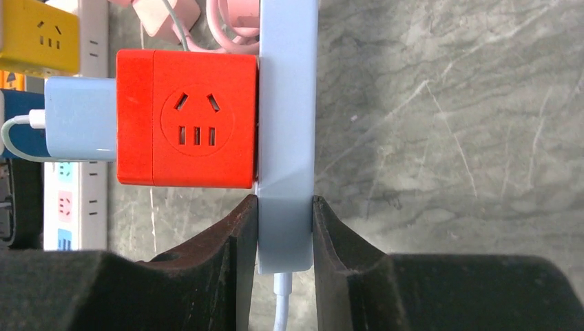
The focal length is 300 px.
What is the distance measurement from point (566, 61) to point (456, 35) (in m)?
0.051

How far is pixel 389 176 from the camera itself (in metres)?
0.180

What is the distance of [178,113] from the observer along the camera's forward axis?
0.126m

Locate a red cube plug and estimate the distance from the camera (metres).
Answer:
(186, 127), 0.126 metres

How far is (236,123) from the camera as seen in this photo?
0.417ft

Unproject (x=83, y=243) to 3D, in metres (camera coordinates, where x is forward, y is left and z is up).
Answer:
(0.316, 0.229, -0.084)

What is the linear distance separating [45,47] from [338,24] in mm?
279

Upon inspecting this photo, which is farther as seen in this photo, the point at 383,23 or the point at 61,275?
the point at 383,23

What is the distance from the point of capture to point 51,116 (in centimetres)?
14.1

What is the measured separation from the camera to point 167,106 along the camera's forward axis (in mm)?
125

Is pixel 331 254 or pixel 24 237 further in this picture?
pixel 24 237

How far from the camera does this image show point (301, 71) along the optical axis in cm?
13.2

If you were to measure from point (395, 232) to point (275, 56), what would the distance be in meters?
0.121

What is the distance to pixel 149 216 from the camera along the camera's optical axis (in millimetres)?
295

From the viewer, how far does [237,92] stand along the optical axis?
12.5 centimetres

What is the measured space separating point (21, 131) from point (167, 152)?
234 millimetres

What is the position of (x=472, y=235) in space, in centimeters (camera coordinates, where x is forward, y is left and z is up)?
(15.9, -9.4, -3.8)

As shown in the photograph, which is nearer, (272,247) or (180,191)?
(272,247)

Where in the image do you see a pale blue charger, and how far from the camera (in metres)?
(79, 117), 0.141 metres

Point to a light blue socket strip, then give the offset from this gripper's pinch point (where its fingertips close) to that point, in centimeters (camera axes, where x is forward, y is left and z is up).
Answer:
[288, 103], offset (-1.6, -0.2, 4.5)
